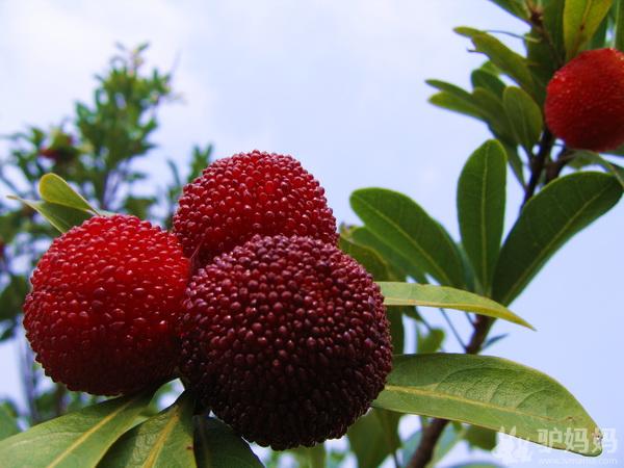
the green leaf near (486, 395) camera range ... 140 millimeters.
